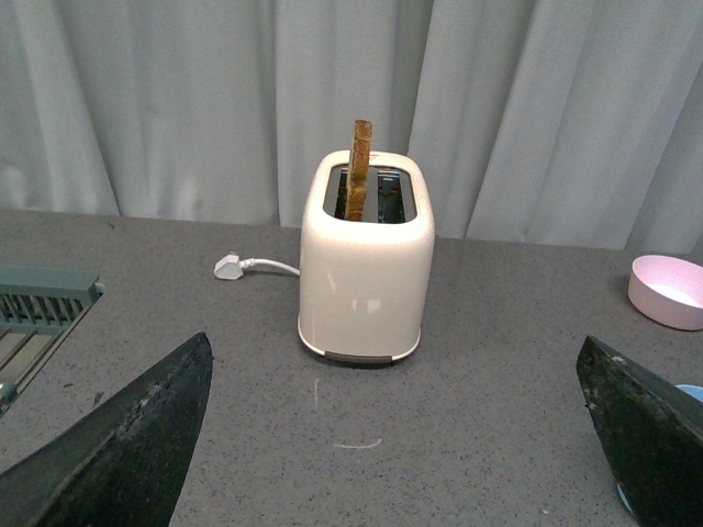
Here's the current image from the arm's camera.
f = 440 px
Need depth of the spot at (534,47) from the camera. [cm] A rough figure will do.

55cm.

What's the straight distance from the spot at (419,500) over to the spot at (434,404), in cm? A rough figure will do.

10cm.

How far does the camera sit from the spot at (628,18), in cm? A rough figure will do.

54cm.

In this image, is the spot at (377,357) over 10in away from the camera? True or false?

True.

